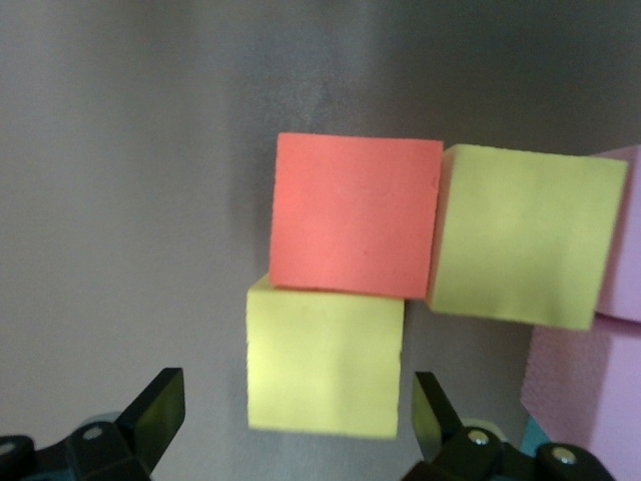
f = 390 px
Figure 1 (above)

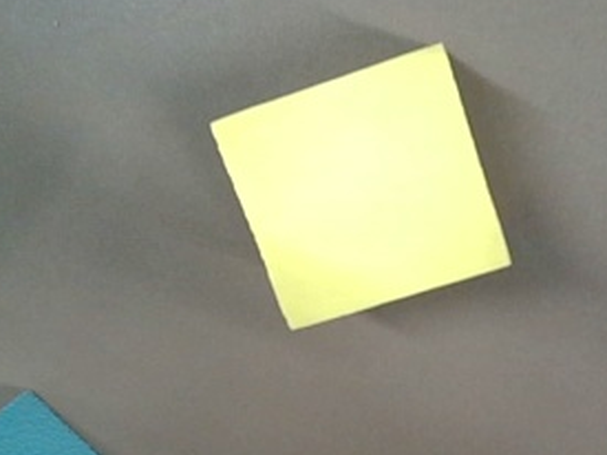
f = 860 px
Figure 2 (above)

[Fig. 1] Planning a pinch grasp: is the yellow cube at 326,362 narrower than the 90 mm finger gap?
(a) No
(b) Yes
(b) Yes
